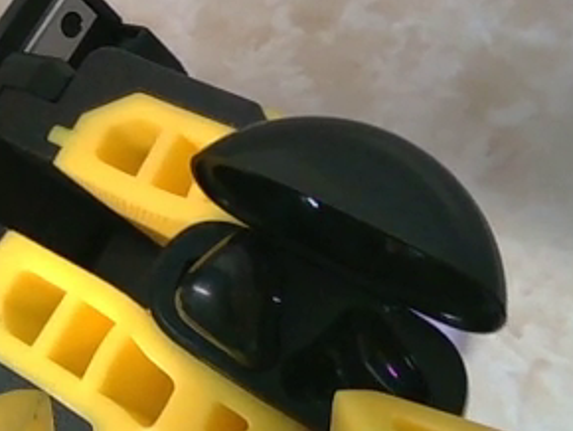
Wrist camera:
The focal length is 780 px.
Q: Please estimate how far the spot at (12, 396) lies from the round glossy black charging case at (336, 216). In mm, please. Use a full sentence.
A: A straight line from the spot at (12, 396) to the round glossy black charging case at (336, 216) would be 45 millimeters long.
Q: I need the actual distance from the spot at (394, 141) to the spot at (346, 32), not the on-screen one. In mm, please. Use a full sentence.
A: The segment joining the spot at (394, 141) and the spot at (346, 32) has a length of 422 millimeters.
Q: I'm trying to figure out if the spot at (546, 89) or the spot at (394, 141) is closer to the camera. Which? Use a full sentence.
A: Checking the spot at (546, 89) against the spot at (394, 141), the one with less depth is the spot at (394, 141).
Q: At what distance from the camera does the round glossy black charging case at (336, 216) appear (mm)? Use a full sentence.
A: The picture puts the round glossy black charging case at (336, 216) at a depth of 102 millimeters.
